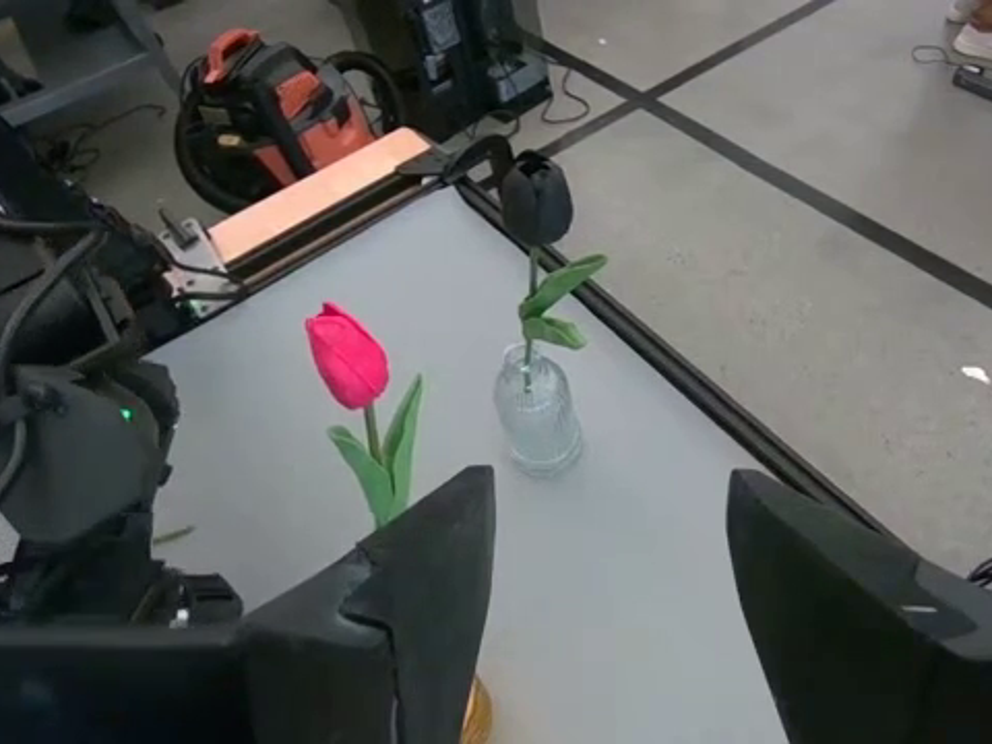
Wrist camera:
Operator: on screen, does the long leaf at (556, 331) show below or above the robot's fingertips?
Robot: above
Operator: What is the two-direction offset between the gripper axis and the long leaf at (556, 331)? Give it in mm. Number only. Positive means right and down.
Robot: -9, 56
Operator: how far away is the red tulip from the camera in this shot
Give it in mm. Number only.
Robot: 275
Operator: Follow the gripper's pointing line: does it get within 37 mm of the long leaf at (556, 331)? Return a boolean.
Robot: false
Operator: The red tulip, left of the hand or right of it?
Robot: left
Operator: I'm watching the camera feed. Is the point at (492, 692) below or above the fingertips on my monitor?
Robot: below
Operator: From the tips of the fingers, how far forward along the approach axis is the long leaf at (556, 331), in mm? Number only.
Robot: 278
